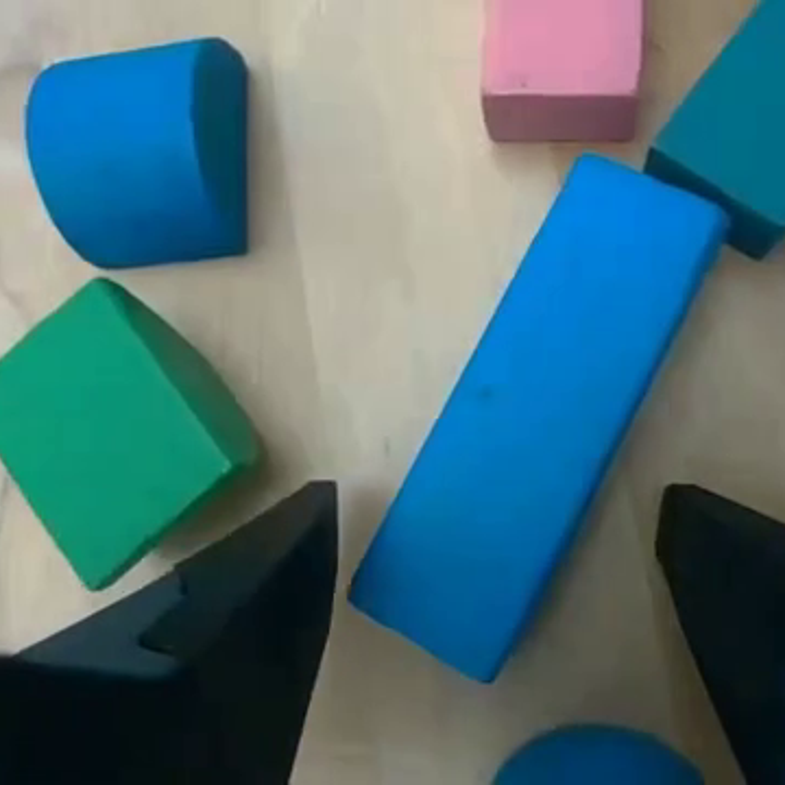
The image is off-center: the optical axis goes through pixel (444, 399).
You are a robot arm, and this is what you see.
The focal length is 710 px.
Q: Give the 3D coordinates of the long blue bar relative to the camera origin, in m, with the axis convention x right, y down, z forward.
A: (0.013, 0.001, 0.098)
